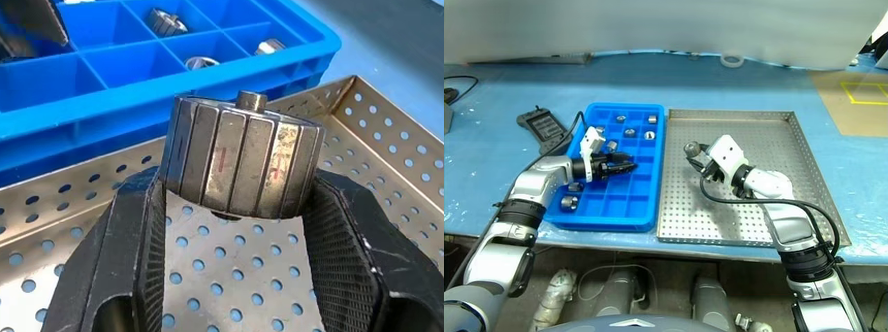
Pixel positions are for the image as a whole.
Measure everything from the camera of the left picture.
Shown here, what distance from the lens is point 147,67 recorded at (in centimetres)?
26.1

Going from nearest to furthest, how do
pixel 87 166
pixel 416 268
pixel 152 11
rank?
pixel 416 268, pixel 87 166, pixel 152 11

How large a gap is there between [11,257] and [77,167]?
48 mm

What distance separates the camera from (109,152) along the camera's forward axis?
7.81 inches

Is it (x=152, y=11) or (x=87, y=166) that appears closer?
(x=87, y=166)

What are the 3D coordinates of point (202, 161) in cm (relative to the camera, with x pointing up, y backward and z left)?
(0.1, -8.5, 0.4)

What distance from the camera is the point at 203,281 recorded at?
7.79 inches

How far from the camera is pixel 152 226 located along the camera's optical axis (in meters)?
0.075

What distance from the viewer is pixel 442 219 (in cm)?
29.3

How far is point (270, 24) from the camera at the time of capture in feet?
1.075

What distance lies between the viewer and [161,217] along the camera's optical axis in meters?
0.086

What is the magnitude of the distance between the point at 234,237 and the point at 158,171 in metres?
0.133

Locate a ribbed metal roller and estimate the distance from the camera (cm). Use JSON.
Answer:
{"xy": [243, 160], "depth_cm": 8.3}

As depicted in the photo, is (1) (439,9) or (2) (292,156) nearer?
(2) (292,156)

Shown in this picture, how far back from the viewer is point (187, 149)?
0.285 feet

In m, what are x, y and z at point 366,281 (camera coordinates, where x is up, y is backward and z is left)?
(-0.018, -0.066, -0.022)

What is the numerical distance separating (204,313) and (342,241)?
12.8 cm

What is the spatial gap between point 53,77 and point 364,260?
0.643 feet
